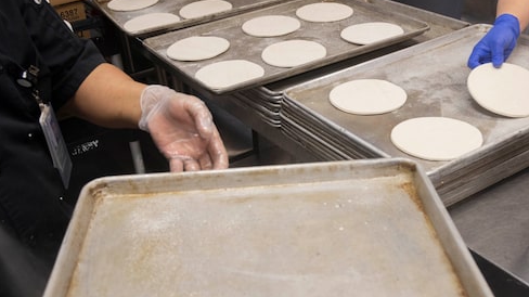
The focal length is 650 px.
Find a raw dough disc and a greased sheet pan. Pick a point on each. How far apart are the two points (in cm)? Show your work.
Raw dough disc: at (436, 138), depth ~ 102.5 cm
Greased sheet pan: at (306, 33), depth ~ 154.0 cm
Difference across the image ~ 34.7 cm
Depth difference = 154.0 - 102.5 = 51.5 cm
Straight-line distance = sqrt(difference across the image**2 + depth difference**2) = sqrt(34.7**2 + 51.5**2) = 62.1 cm
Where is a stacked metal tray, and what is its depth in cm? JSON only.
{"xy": [448, 100], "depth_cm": 113.6}
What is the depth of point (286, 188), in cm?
79.8
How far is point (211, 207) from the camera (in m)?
0.78
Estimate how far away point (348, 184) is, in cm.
79.7
